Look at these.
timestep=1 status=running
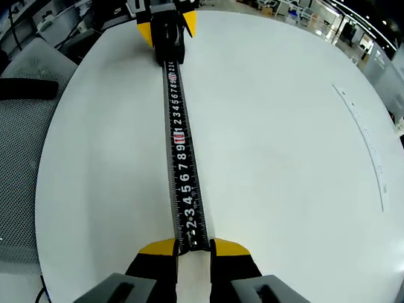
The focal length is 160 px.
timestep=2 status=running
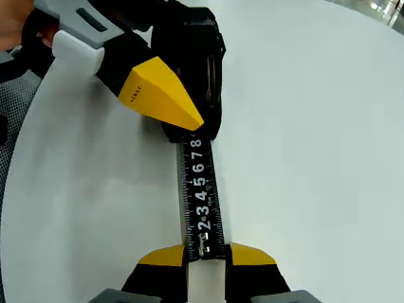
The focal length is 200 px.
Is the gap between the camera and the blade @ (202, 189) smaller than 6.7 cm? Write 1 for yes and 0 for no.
0
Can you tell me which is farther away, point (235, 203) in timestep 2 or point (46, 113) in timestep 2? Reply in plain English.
Point (46, 113) in timestep 2 is farther.
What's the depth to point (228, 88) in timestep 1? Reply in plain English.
19.6 cm.
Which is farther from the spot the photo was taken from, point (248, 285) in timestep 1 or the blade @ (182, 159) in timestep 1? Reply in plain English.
That's the blade @ (182, 159) in timestep 1.
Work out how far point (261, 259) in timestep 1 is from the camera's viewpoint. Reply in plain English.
That's 11.4 cm.
